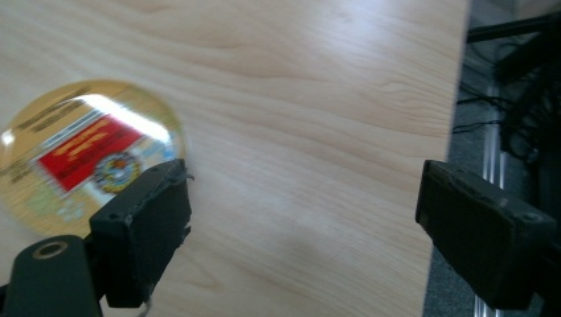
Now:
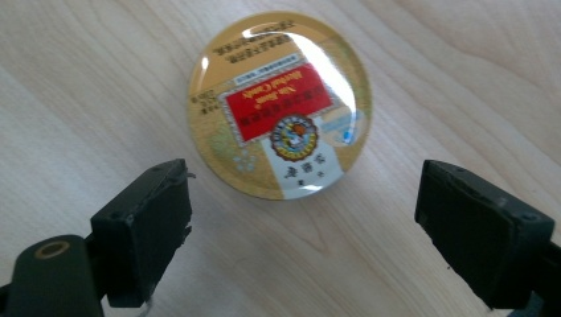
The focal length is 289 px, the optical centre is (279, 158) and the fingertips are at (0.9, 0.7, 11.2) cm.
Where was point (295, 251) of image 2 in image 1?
[182, 300]
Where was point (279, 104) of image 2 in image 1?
[94, 150]
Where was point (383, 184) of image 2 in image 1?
[244, 196]
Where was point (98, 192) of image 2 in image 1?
out of view
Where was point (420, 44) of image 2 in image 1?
[224, 82]
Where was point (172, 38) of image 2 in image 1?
out of view
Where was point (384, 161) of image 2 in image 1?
[236, 177]
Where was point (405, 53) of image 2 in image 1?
[216, 92]
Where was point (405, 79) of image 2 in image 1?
[224, 109]
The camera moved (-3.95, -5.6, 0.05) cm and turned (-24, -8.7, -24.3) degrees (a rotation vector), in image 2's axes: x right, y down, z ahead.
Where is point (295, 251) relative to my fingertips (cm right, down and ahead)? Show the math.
Same point in image 1: (182, 300)
Lens distortion: small
Corrected for the turn = (182, 300) rotated by (24, 8.7, 24.3) degrees = (214, 133)
Parallax in y = 133 − 251 = -118 px
Pixels from centre = 133 − 158 = -25 px
Depth = (focal length × move down − pixels from centre × move ahead) / parallax = (289 × (-5.6) − (-25) × 0.05) / (-118) = (-1618.4 − (-1.25)) / (-118) = -1617.15 / (-118) = 13.7 cm
Right of the camera = (x − centre x) × depth / focal length = (295 − 279) × 13.7 / 289 = 0.8 cm
Down from the camera = (y − centre y) × depth / focal length = (251 − 158) × 13.7 / 289 = 4.4 cm
Offset = (right, down, depth) − fingertips = (0.8, 4.4, 13.7) − (0.9, 0.7, 11.2) = (-0.1, 3.7, 2.5) cm
Between the fingers? no
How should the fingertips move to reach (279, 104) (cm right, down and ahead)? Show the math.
Same point in image 1: (94, 150)
Lens distortion: small
Corrected for the turn = (94, 150) rotated by (24, 8.7, 24.3) degrees = (174, -47)
Parallax in y = -47 − 104 = -151 px
Pixels from centre = -47 − 158 = -205 px
Depth = (focal length × move down − pixels from centre × move ahead) / parallax = (289 × (-5.6) − (-205) × 0.05) / (-151) = (-1618.4 − (-10.25)) / (-151) = -1608.15 / (-151) = 10.7 cm
Right of the camera = (x − centre x) × depth / focal length = (279 − 279) × 10.7 / 289 = 0.0 cm
Down from the camera = (y − centre y) × depth / focal length = (104 − 158) × 10.7 / 289 = -2.0 cm
Offset = (right, down, depth) − fingertips = (0.0, -2.0, 10.7) − (0.9, 0.7, 11.2) = (-0.9, -2.7, -0.5) cm
Between the fingers? no
